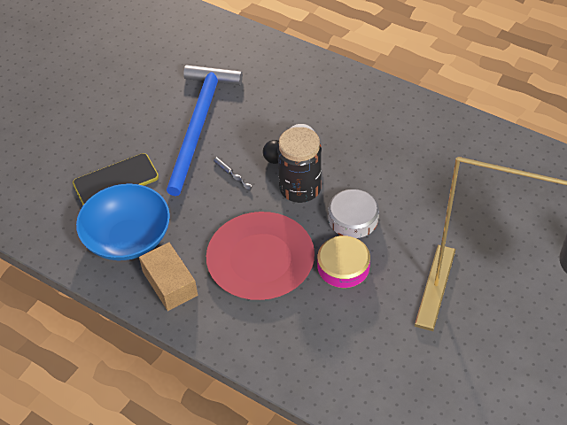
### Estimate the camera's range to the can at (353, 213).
1.57 m

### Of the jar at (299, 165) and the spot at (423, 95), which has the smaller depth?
the jar at (299, 165)

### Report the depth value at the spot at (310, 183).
1.59 m

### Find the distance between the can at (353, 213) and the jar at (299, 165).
0.12 m

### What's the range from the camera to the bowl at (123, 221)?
1.61 m

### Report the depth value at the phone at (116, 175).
1.67 m

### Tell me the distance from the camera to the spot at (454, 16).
3.12 m

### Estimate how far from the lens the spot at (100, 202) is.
1.61 m

